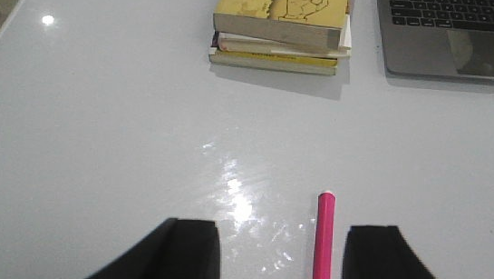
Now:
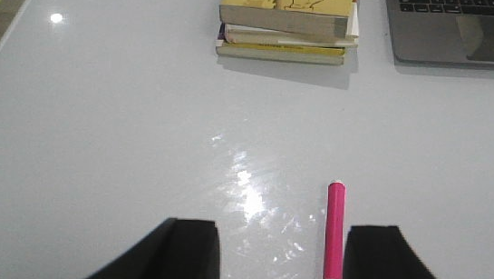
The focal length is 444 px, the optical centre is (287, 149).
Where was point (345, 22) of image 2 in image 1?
[338, 33]
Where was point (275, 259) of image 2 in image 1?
[263, 269]
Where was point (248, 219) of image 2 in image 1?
[238, 228]
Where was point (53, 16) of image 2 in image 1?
[45, 19]
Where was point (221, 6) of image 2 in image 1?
[215, 15]
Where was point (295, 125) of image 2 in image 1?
[287, 135]
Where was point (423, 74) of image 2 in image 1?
[414, 87]
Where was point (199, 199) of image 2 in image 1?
[189, 207]
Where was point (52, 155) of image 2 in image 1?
[40, 160]
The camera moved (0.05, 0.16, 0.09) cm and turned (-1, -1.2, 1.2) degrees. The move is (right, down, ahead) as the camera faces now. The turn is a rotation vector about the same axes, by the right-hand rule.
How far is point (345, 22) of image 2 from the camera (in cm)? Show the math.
Same point in image 1: (338, 33)
Lens distortion: small
Without the rotation = (338, 33) rotated by (1, 1.2, -1.2) degrees = (345, 23)
Shift in y = 23 − 22 = 1 px, too small to triangulate
Estimated depth ≈ 48.3 cm
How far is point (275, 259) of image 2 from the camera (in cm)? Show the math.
Same point in image 1: (263, 269)
Lens distortion: small
Without the rotation = (263, 269) rotated by (1, 1.2, -1.2) degrees = (275, 261)
Shift in y = 261 − 259 = 2 px, too small to triangulate
Estimated depth ≈ 38.8 cm
